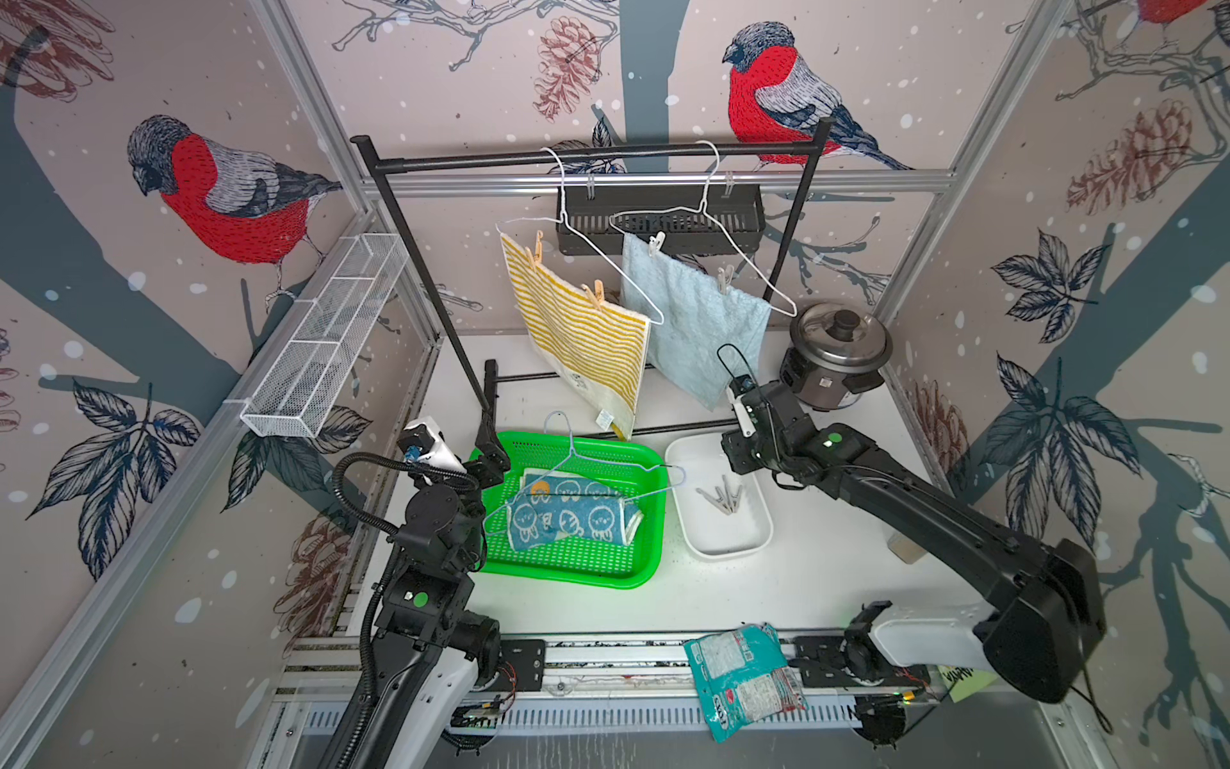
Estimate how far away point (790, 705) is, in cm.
69.1
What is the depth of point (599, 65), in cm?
82.5
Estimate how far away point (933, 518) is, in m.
0.476
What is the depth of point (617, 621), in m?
0.788
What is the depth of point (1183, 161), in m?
0.536
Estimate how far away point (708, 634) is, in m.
0.768
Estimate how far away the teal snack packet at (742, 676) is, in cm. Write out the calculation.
Actual size ≈ 14.9 cm
Opposite edges: (698, 692), (787, 659)
Size in pixels = √((787 − 698)² + (692 − 659)²) = 95 px
Focal length ≈ 470 px
Depth = focal length × actual size / size in pixels = 470 × 14.9 / 95 = 73.7 cm
